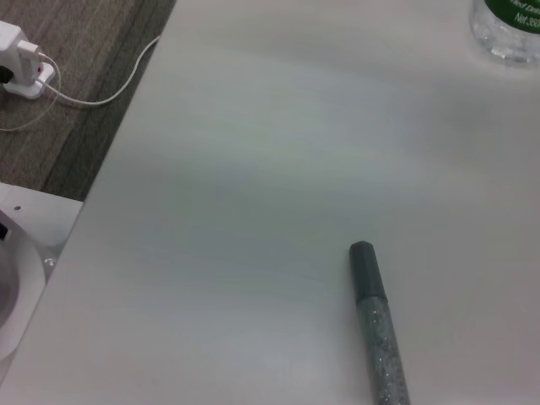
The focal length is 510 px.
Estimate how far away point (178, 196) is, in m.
0.27
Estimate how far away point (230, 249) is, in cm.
25.4
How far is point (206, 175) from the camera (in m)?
0.27
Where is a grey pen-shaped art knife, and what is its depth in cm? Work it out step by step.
Position in the image: (375, 329)
Opposite edges: (361, 328), (391, 321)
Size in the image = √((391 - 361)² + (328 - 321)²) = 31 px
True size ≈ 1.4 cm
Depth = focal length × true size / size in the image = 510 × 1.4 / 31 = 23.0 cm
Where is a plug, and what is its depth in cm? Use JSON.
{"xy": [21, 59], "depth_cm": 107.2}
